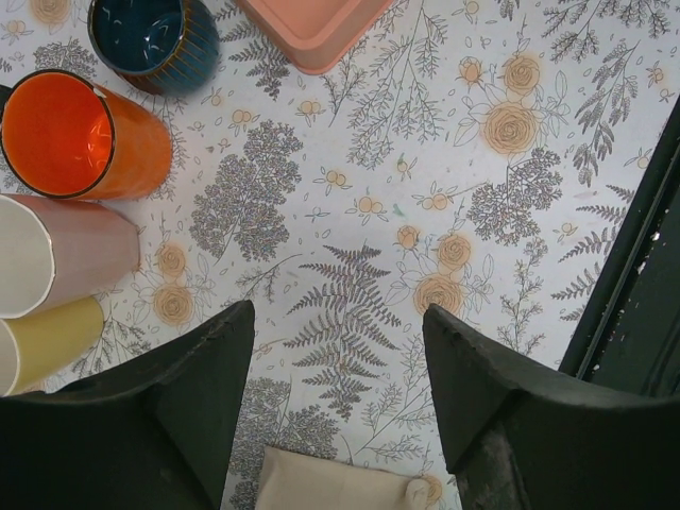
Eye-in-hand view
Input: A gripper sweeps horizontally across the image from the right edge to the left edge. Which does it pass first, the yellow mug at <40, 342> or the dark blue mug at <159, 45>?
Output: The dark blue mug.
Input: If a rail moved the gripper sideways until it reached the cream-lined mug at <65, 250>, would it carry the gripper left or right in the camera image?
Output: Left.
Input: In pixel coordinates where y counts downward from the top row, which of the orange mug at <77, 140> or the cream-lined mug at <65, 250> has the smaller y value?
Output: The orange mug.
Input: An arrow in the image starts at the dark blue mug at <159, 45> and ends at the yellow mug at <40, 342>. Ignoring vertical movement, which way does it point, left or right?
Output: Left.
